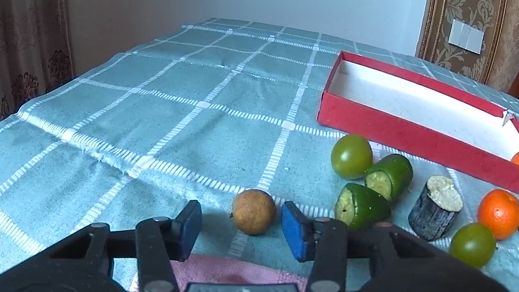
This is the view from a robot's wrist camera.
If a horizontal line swept down the image from its top edge, which would it touch first, the small brown round fruit at 253,208 or the green tomato at 351,153?
Options: the small brown round fruit | the green tomato
Answer:
the green tomato
A gripper sweeps horizontally across the image from the left edge to the right edge. Which does it pass first, the green tomato at 351,153 or the small brown round fruit at 253,208?
Options: the green tomato | the small brown round fruit
Answer:
the small brown round fruit
